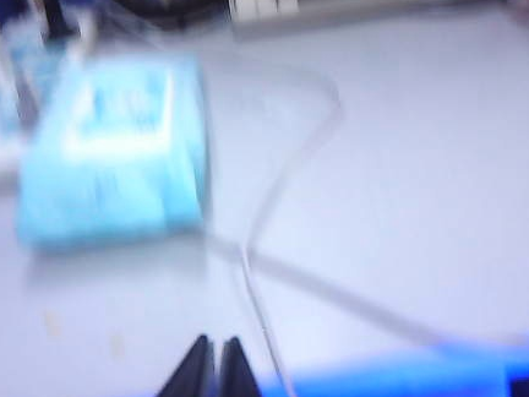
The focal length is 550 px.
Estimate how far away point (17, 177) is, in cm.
43.6
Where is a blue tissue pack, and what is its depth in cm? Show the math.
Location: (113, 169)
Endpoints: (27, 152), (206, 152)
Size in pixels = 206 - 27 = 179 px
True size ≈ 11.9 cm
Distance = focal length * true size / size in pixels = 550 * 11.9 / 179 = 36.6 cm
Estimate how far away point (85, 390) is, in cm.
28.7
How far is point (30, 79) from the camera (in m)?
0.520
